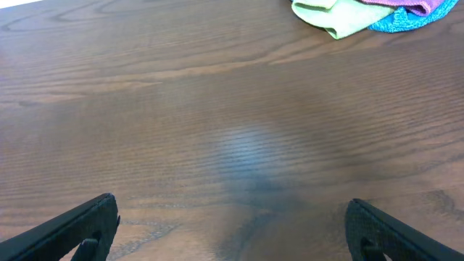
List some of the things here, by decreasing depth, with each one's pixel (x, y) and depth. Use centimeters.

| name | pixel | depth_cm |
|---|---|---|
| light green cloth | [345, 18] | 29.6 |
| blue cloth | [402, 19] | 28.2 |

